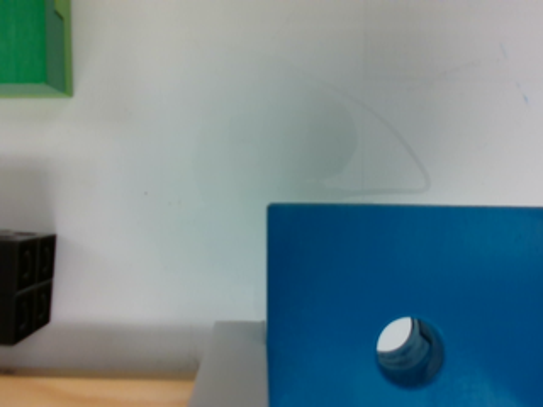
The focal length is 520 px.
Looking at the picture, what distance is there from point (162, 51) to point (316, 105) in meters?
0.070

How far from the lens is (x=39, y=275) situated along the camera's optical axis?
20.9 centimetres

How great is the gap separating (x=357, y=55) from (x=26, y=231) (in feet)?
0.530

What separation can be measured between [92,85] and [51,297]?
92 mm

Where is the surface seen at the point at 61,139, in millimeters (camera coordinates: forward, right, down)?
(223, -90, -27)

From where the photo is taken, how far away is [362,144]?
0.754 feet

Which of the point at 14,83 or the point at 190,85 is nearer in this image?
the point at 14,83

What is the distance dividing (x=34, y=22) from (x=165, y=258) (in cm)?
10.5

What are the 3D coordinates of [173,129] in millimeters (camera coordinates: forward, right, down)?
(225, -43, -31)

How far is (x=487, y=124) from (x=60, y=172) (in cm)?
18.7

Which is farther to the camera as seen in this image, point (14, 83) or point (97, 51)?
point (97, 51)

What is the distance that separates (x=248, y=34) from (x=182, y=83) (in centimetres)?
3.6

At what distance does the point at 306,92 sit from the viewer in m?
0.228

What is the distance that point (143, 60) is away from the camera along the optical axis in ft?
0.733

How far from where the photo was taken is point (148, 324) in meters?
0.228

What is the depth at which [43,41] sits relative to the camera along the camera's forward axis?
7.61 inches

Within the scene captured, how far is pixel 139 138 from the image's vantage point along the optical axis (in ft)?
0.737

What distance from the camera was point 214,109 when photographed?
22.6 centimetres

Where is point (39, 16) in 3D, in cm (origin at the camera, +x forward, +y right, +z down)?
(19.3, -8.6, -6.9)

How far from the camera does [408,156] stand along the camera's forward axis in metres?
0.231
